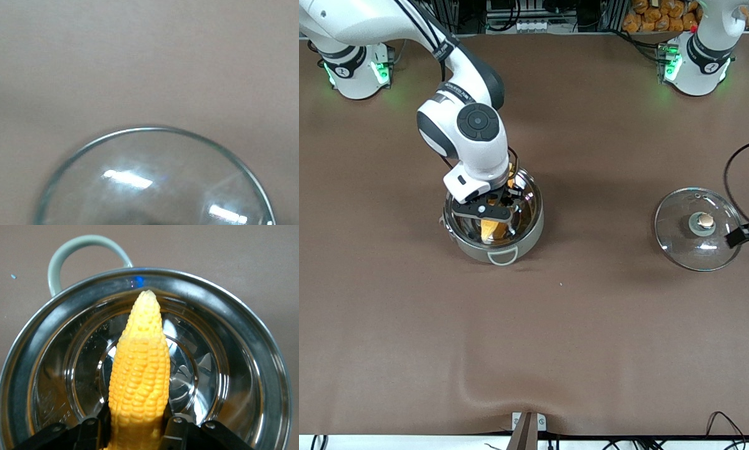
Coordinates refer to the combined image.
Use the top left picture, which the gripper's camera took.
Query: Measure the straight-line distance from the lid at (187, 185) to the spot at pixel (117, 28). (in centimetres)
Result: 16.2cm.
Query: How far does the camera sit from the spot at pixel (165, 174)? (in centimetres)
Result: 37.9cm.
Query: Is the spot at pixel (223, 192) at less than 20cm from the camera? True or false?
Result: False.
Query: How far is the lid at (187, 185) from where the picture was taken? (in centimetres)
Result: 37.8cm.
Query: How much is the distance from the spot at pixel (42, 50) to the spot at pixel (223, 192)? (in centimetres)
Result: 21.7cm.
